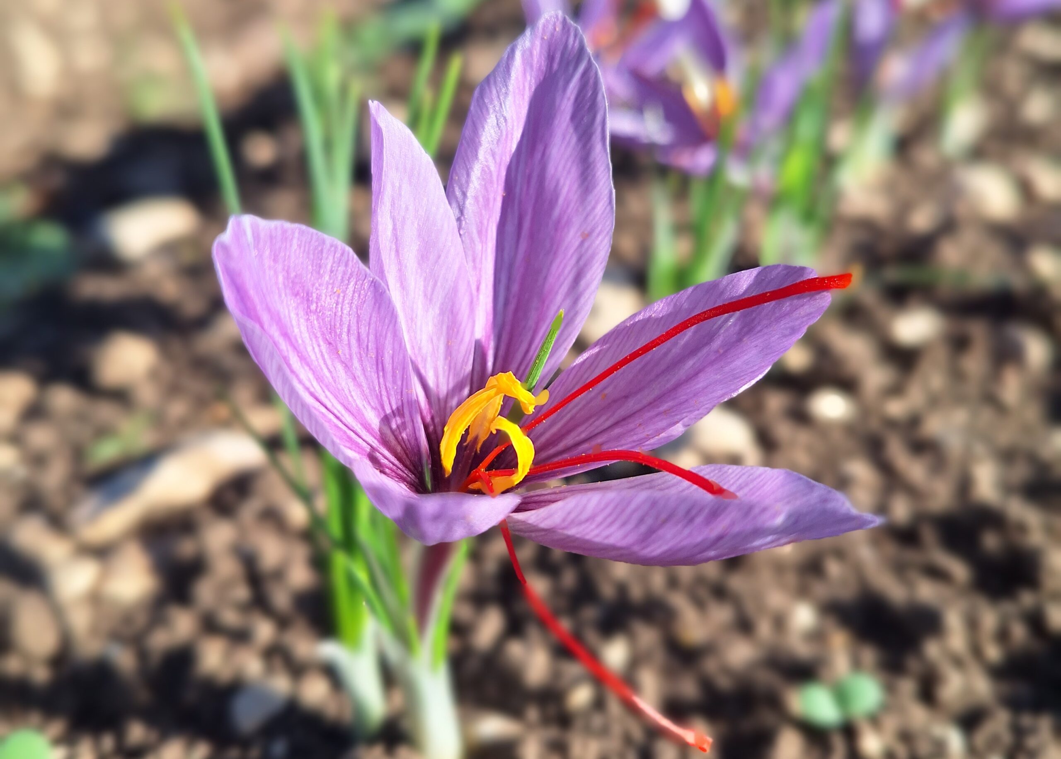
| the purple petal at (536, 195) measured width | 1.3 cm. |
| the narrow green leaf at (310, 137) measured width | 0.2 cm. |
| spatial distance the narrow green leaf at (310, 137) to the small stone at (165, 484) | 5.3 cm. |
